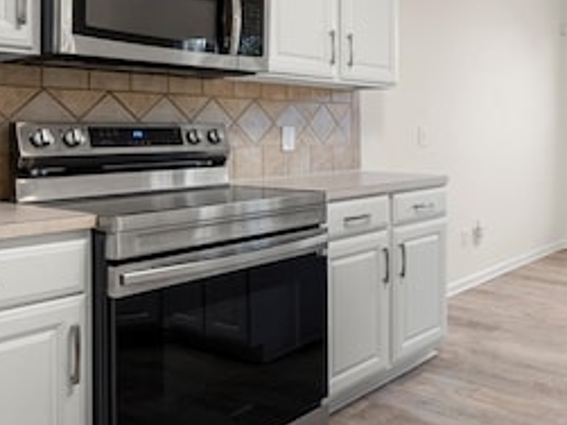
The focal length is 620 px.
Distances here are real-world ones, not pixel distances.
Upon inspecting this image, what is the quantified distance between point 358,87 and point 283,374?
4.50 ft

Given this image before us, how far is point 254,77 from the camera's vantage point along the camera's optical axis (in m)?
2.63

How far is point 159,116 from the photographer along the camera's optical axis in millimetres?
2560

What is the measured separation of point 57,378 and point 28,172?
2.19 ft

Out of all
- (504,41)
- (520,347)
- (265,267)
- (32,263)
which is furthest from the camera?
(504,41)

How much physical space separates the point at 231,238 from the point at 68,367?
1.66ft

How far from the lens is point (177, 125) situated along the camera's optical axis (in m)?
2.53

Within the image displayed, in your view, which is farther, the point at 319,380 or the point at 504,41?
the point at 504,41

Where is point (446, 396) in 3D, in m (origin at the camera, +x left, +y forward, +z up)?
(-0.70, 2.65, -0.77)

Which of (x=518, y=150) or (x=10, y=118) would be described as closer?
(x=10, y=118)

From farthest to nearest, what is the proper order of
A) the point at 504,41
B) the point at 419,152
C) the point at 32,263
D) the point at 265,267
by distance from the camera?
1. the point at 504,41
2. the point at 419,152
3. the point at 265,267
4. the point at 32,263

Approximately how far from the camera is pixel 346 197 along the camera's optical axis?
243 centimetres

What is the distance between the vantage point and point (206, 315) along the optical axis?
196 cm

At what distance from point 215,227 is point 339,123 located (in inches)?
57.9

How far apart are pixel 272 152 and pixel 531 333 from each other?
1718mm

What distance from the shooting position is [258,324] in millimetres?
2102

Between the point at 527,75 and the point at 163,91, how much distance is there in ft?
11.2

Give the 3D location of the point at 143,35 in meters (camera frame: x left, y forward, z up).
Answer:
(0.41, 2.10, 0.57)

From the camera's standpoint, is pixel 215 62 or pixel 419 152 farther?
pixel 419 152

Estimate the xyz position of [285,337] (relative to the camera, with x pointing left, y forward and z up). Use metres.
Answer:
(-0.03, 2.19, -0.40)

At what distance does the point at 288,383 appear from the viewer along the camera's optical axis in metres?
2.21

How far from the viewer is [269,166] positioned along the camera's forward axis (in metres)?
2.94

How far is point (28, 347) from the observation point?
177 centimetres
